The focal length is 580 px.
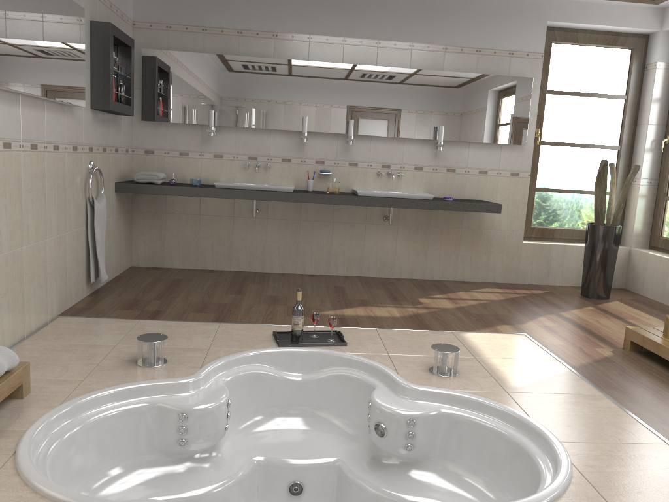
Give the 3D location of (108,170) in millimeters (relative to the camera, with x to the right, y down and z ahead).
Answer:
(-1750, -619, 4479)

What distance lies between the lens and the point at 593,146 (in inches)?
220

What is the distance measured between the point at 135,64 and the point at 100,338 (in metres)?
2.78

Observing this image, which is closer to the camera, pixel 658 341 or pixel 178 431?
pixel 178 431

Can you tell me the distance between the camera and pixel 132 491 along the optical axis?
2486 mm

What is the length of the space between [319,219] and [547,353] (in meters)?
2.51

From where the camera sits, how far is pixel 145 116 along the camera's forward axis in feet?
16.4

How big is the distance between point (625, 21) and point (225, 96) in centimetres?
367

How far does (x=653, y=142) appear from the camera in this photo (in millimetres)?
5443

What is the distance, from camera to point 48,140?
3.36m

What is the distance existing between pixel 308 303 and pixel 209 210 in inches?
60.1

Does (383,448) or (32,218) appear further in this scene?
(32,218)

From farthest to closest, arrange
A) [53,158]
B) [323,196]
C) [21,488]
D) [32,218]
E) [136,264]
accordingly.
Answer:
[136,264], [323,196], [53,158], [32,218], [21,488]

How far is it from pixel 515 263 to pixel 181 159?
3245mm

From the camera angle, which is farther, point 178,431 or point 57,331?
point 57,331

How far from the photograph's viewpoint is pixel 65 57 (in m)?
3.34

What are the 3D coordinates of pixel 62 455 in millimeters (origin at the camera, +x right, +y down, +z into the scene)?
(-1046, 785, 2227)

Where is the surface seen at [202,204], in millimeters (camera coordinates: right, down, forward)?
(-1190, -416, 5237)

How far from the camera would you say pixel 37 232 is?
3274mm

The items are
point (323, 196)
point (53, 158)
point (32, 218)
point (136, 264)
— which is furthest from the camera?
point (136, 264)

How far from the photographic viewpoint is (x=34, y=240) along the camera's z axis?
3.25 m

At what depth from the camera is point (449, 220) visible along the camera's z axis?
17.8ft

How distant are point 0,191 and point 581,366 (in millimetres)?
3197
